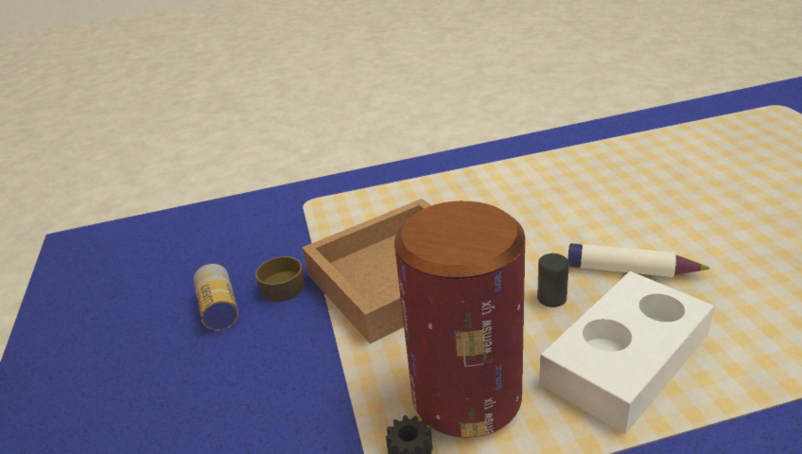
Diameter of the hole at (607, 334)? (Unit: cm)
2.9
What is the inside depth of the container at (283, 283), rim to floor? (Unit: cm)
1.3
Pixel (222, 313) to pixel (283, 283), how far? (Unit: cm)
4.8
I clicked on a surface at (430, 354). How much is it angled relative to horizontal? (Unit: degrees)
90
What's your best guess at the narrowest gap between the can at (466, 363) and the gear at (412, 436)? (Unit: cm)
0.6
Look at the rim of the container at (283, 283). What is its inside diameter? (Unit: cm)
3.3
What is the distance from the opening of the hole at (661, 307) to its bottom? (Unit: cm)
2.0
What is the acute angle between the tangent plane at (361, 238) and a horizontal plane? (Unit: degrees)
90
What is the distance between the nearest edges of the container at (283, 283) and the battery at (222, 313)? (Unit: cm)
1.9
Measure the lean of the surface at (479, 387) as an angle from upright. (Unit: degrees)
0
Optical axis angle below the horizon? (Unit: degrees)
33
